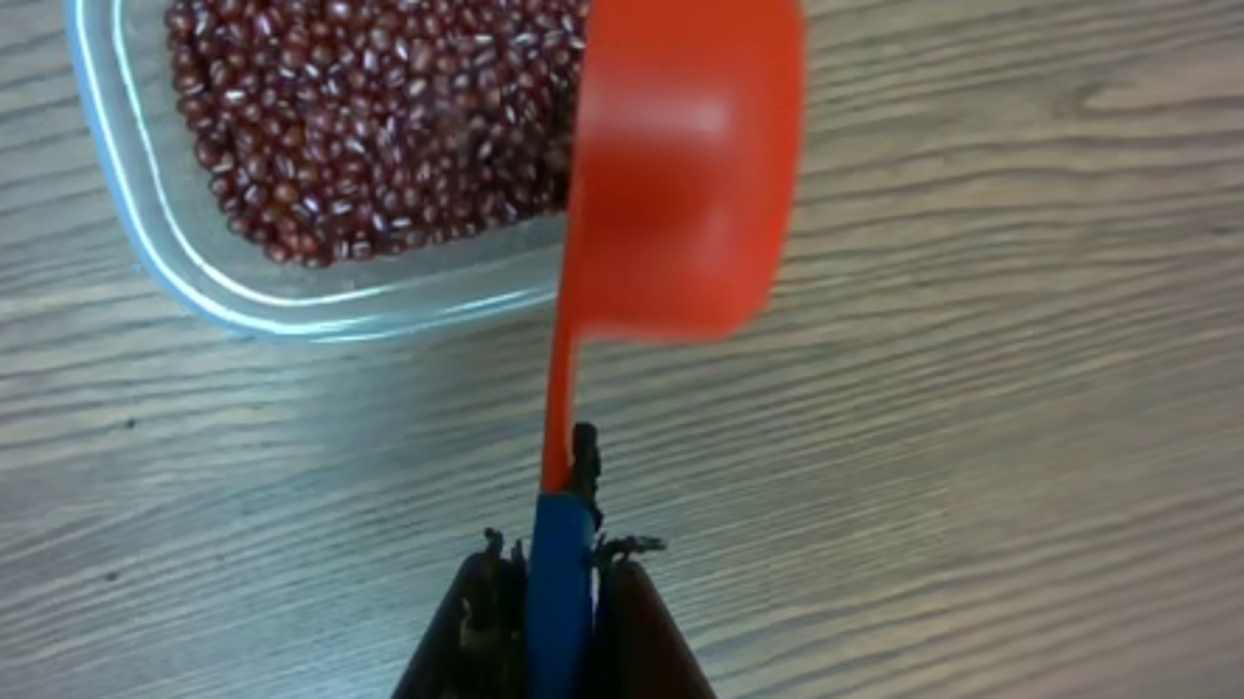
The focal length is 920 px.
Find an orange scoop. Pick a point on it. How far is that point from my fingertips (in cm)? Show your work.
Where the fingertips would meet: at (580, 605), depth ≈ 9.5 cm
Orange scoop: at (692, 40), depth ≈ 11.4 cm
Forward = object depth − fingertip depth = 11.4 − 9.5 = 1.9 cm
Right of the fingertips ≈ 1.4 cm
Down from the fingertips ≈ -6.3 cm
Distance = √(forward² + right² + down²) = √(1.9² + 1.4² + (-6.3)²) = 6.7 cm
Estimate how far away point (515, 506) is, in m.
0.306
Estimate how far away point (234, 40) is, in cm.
23.9
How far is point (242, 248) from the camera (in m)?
0.237
